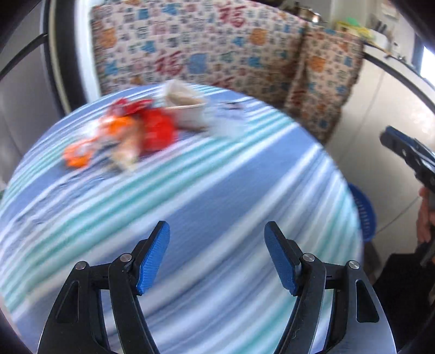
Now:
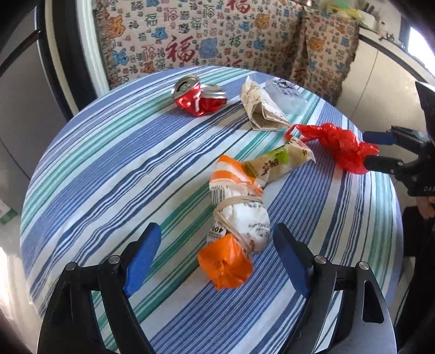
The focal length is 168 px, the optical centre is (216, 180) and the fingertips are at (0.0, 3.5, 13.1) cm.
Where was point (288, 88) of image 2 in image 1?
[232, 109]
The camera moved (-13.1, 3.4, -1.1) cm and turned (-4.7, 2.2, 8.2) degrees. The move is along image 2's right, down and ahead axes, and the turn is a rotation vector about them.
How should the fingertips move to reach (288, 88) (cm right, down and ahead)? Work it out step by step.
In image 1: (232, 109)
Lens distortion: too large to triangulate
Estimated depth ~ 24.7 cm
Right of the camera ~ 13.0 cm
Down from the camera ~ -16.5 cm
Offset = (right, down, depth) - fingertips = (13.0, -16.5, 24.7) - (0.0, 3.5, 13.1) = (13.0, -20.0, 11.6) cm
Would the fingertips close on that exact spot? no
